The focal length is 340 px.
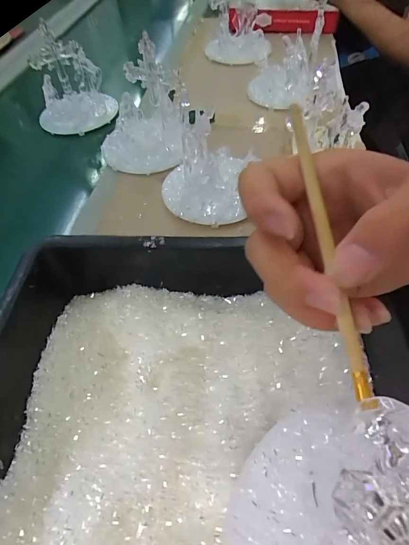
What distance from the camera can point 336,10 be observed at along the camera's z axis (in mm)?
690

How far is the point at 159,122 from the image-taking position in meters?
0.49

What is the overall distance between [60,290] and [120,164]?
24.8cm

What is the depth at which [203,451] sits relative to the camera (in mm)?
221

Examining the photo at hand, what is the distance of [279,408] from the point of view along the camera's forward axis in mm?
246

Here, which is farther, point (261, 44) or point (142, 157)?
point (261, 44)

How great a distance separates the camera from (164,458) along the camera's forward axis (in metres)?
0.21

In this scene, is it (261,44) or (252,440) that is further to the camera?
(261,44)

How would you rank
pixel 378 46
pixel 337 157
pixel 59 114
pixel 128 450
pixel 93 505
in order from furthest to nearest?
pixel 378 46 > pixel 59 114 > pixel 128 450 > pixel 93 505 > pixel 337 157

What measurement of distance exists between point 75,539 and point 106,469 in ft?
0.12

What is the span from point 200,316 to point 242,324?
34 millimetres

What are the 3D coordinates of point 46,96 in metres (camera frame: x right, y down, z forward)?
(-0.255, -0.285, 0.555)

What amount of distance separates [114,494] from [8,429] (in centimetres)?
9.5

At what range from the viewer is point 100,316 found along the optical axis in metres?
0.28

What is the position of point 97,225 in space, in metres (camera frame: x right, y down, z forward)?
(-0.126, -0.055, 0.405)

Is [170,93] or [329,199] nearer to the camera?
[329,199]

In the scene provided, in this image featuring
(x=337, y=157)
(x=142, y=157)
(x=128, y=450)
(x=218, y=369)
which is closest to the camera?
(x=337, y=157)

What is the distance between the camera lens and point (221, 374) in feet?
0.87

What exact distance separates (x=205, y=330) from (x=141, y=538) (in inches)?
5.33

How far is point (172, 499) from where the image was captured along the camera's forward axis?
198 mm

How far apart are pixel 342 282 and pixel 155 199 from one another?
325 millimetres

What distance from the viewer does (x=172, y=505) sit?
19.6 centimetres

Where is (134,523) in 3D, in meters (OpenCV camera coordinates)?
(-0.038, 0.137, 0.188)
